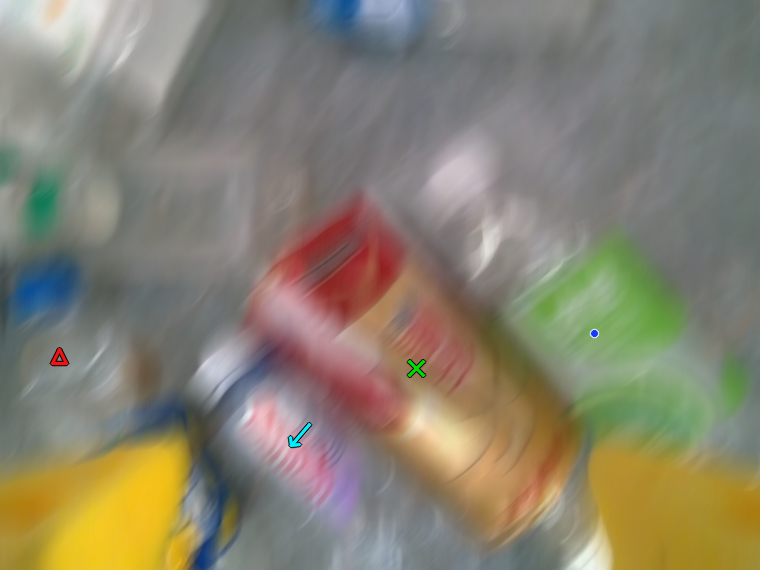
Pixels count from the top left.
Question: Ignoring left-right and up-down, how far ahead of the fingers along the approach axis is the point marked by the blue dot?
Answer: about 7.3 cm

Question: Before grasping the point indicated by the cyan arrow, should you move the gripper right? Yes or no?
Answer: no

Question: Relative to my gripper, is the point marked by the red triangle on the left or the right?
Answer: left

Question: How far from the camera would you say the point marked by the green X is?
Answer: about 16.9 cm

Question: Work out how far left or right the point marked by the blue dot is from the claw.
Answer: right by 7.5 cm

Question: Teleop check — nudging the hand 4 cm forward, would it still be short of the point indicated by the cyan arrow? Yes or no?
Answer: yes

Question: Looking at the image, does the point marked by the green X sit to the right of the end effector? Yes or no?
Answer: yes

